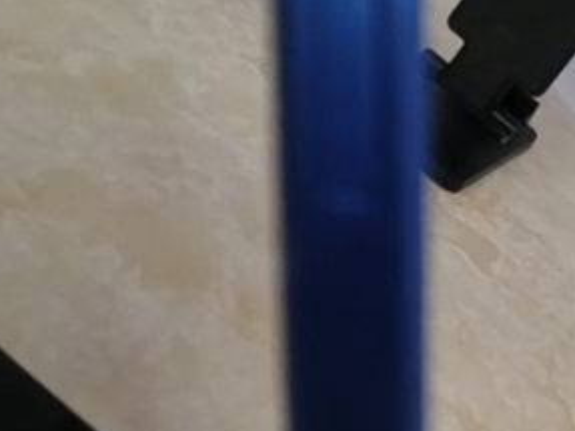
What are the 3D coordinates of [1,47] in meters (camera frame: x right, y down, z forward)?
(-0.131, -0.077, 0.458)

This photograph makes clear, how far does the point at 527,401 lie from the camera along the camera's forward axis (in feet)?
1.440

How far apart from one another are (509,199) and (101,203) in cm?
24.8

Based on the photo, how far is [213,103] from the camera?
50.0cm

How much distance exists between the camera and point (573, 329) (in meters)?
0.496

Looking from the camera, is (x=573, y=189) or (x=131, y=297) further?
(x=573, y=189)

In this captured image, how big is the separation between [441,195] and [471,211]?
0.019 meters

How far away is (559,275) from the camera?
526 mm

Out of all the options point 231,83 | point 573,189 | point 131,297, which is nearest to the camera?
point 131,297

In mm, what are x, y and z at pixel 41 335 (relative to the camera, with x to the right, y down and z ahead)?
(-86, 42, 351)

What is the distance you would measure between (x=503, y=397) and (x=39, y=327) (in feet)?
0.665

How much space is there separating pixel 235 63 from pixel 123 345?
8.52 inches

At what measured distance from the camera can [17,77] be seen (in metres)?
0.448

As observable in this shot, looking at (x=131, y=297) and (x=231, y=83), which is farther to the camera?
(x=231, y=83)

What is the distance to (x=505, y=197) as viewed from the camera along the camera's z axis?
561 mm

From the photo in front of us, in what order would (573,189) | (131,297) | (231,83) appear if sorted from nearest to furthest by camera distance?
(131,297) < (231,83) < (573,189)

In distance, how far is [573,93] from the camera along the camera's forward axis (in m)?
0.727

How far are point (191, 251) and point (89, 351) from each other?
3.01 inches

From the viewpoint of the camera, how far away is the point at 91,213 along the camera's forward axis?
1.336 ft

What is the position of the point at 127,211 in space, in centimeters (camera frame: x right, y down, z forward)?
(-6.6, -0.2, 41.6)

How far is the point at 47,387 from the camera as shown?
1.102 ft

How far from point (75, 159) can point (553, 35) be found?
0.261 metres
